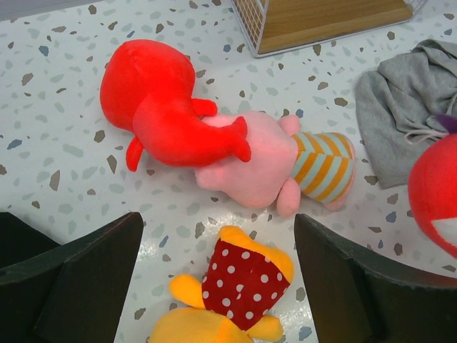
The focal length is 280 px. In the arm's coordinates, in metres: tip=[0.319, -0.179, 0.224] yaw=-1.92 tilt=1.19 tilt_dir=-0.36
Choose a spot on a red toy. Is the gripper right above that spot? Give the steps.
Red toy: at (432, 182)
Going straight down, the gripper lands at: (216, 247)
Error right in the picture ≈ 0.168 m
Error up in the picture ≈ 0.041 m
Picture right, in the arm's axes = (cos(yaw), sin(yaw)) = (cos(-1.92), sin(-1.92)) = (-0.342, -0.940)
Picture up, in the arm's axes = (-sin(yaw), cos(yaw)) = (0.940, -0.342)
Move = error right × picture right + error up × picture up = 0.168 × (-0.342, -0.940) + 0.041 × (0.940, -0.342) = (-0.019, -0.172) m
New position = tip + move = (0.319, -0.179) + (-0.019, -0.172) = (0.300, -0.351) m
Length of the move = √((-0.019)² + (-0.172)²) = 0.173 m
Lined up (within 0.02 m)? 0.173 ≥ 0.02, so no
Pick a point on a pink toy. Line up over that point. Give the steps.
Pink toy: at (293, 162)
Going straight down, the gripper lands at: (216, 247)
Error right in the picture ≈ 0.083 m
Error up in the picture ≈ 0.091 m
Picture right, in the arm's axes = (cos(yaw), sin(yaw)) = (cos(-1.92), sin(-1.92)) = (-0.342, -0.940)
Picture up, in the arm's axes = (-sin(yaw), cos(yaw)) = (0.940, -0.342)
Move = error right × picture right + error up × picture up = 0.083 × (-0.342, -0.940) + 0.091 × (0.940, -0.342) = (0.057, -0.109) m
New position = tip + move = (0.319, -0.179) + (0.057, -0.109) = (0.376, -0.288) m
Length of the move = √(0.057² + (-0.109)²) = 0.123 m
Lined up to begin with (within 0.02 m)? 0.123 ≥ 0.02, so no
